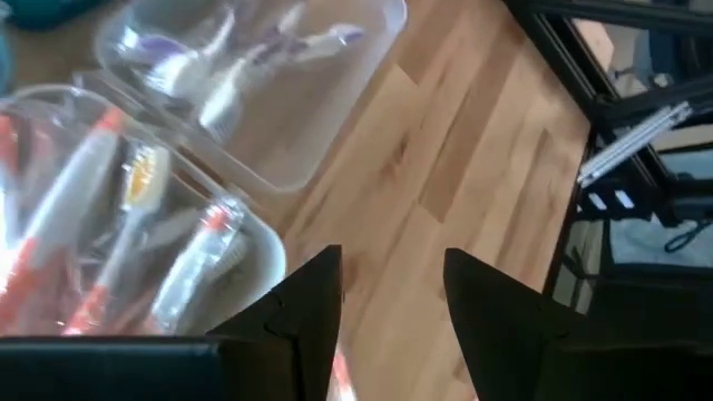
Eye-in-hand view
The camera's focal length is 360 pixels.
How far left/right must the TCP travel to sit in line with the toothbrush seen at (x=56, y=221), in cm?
13.1 cm left.
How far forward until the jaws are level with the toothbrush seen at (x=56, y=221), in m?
Approx. 0.035 m.
